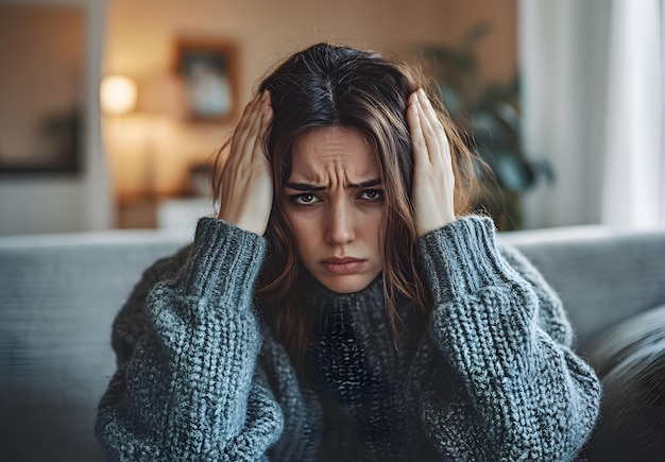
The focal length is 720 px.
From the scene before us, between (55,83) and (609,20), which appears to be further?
(55,83)

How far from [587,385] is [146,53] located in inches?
174

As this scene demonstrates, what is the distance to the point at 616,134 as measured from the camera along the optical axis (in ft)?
8.19

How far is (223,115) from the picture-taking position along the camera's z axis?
16.5 ft

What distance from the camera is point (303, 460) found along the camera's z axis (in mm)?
1114

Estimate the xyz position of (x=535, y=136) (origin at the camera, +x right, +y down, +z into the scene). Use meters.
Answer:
(0.89, -0.41, 3.14)

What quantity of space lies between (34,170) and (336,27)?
7.53 feet

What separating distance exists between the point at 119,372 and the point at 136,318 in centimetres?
8

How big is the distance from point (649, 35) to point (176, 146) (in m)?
3.42

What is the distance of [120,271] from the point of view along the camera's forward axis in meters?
1.36

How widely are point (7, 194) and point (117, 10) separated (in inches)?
60.4

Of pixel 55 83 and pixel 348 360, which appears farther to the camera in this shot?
pixel 55 83

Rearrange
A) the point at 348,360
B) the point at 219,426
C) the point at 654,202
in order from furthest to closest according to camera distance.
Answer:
the point at 654,202, the point at 348,360, the point at 219,426

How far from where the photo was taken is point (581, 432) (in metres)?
0.94

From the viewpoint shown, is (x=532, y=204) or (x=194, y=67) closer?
(x=532, y=204)

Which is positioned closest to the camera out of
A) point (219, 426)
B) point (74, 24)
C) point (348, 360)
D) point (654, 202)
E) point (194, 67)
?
point (219, 426)

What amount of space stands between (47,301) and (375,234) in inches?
26.2

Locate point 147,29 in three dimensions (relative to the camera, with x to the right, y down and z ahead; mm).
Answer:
(-1257, -1368, 4852)

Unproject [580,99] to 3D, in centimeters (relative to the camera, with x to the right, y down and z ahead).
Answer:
(96, -51, 277)

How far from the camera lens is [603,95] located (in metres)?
2.58

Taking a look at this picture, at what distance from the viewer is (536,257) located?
4.77ft

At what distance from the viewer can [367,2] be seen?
16.8 ft

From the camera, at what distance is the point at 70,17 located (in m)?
4.08
